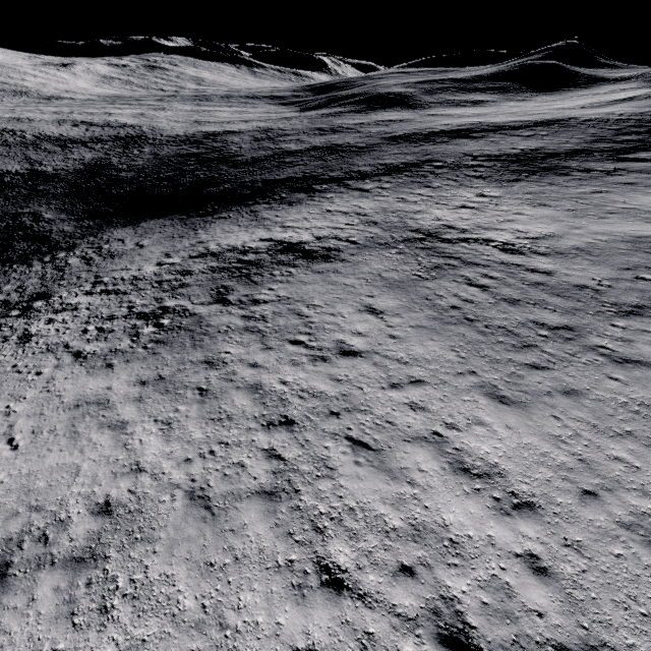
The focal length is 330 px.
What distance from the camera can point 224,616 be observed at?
5695 millimetres

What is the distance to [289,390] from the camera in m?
10.6

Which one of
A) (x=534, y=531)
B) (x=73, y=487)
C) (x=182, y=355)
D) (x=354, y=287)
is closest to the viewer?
(x=534, y=531)

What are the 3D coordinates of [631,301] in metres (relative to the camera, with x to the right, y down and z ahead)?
(11.42, -0.89, 12.16)

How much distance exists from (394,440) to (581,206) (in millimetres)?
22433

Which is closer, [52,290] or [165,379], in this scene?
[165,379]

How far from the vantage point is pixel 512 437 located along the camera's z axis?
8023 millimetres

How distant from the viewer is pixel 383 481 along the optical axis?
7492 mm

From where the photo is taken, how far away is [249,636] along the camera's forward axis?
543 centimetres

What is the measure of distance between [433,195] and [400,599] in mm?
27694

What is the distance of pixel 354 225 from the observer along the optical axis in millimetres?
24125

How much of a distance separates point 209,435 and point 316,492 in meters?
3.77

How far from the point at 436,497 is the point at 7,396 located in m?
16.3

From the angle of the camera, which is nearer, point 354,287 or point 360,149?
point 354,287

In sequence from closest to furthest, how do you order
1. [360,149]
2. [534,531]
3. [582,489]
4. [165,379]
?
[534,531] < [582,489] < [165,379] < [360,149]

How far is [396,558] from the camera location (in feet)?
20.1

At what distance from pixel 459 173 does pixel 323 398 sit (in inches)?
1194

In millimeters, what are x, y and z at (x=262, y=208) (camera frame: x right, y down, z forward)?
(-6300, -11832, 32781)

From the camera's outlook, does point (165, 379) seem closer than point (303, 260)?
Yes

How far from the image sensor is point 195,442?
9.25 metres

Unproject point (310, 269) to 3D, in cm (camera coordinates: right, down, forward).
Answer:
(-86, -330, 1900)

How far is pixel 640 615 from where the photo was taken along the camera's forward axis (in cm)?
508

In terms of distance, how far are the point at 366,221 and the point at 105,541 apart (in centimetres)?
2280
